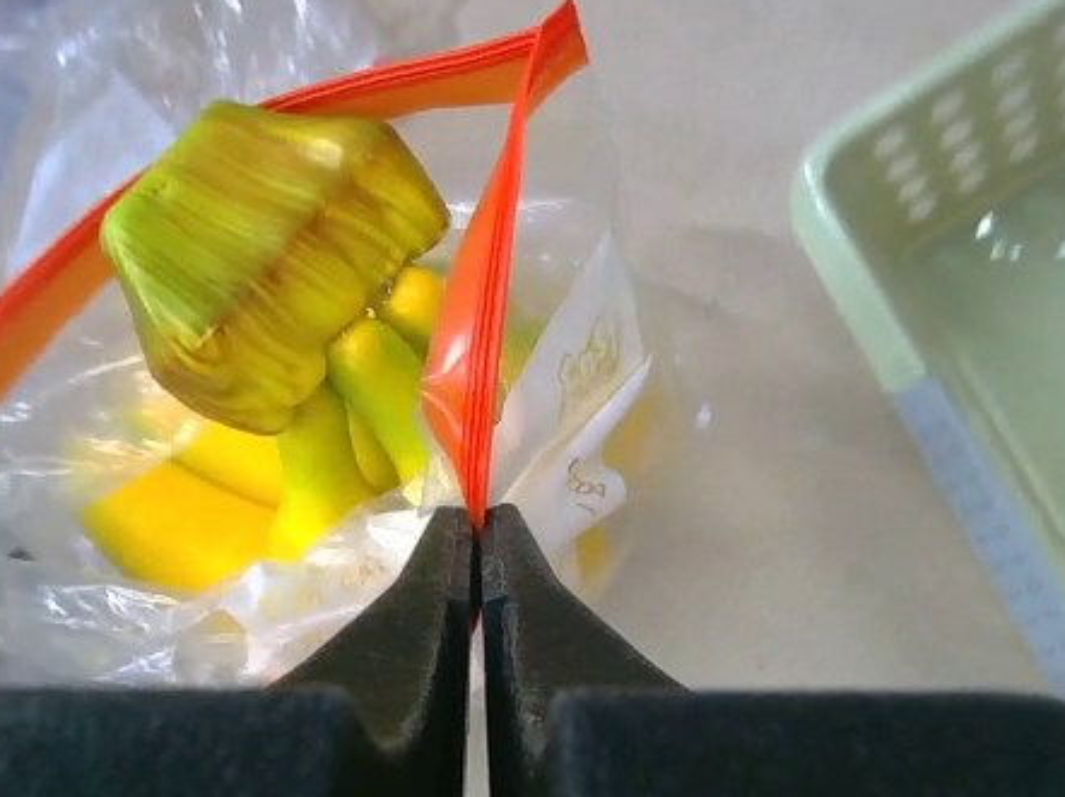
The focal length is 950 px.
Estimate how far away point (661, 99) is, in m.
0.35
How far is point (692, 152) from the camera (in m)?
0.34
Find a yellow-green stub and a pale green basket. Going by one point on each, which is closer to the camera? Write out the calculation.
Yellow-green stub: at (263, 232), depth ≈ 14.9 cm
Pale green basket: at (1018, 229), depth ≈ 27.6 cm
Depths: 14.9 < 27.6
Closer to the camera: yellow-green stub
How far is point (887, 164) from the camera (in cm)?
24.2
